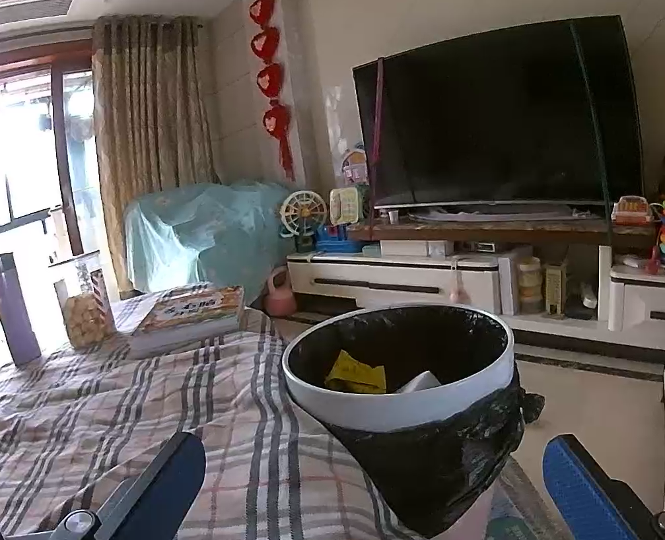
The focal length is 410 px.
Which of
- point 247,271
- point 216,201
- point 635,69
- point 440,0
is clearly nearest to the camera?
point 635,69

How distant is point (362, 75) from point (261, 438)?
184.5 cm

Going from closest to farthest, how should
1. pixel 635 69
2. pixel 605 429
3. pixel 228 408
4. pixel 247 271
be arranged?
pixel 228 408
pixel 605 429
pixel 635 69
pixel 247 271

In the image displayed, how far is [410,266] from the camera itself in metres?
1.65

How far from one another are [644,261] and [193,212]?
225.1 centimetres

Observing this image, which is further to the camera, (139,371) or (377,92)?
(377,92)

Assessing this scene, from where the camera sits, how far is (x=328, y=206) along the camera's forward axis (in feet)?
7.71

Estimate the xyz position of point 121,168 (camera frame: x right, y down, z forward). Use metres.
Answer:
(-1.443, -0.722, 2.461)

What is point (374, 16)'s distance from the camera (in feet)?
6.13

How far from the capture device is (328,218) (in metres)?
2.23

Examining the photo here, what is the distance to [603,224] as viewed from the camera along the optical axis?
1157 mm

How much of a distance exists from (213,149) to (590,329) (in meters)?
2.85

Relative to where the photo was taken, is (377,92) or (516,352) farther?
(377,92)

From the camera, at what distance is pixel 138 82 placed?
2.46 metres

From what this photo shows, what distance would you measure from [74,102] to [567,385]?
3.56m

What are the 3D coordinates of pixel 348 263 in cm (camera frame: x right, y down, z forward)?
(7.3, -3.2, 189.0)

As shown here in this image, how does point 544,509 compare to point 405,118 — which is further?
point 405,118

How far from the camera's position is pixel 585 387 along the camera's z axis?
1019 mm

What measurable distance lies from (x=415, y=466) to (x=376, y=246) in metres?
1.65

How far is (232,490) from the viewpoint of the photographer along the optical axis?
224mm

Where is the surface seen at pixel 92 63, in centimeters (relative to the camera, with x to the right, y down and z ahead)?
(-169.7, -148.7, 222.2)

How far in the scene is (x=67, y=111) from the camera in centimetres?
246.2

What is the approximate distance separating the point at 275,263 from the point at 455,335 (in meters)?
1.83
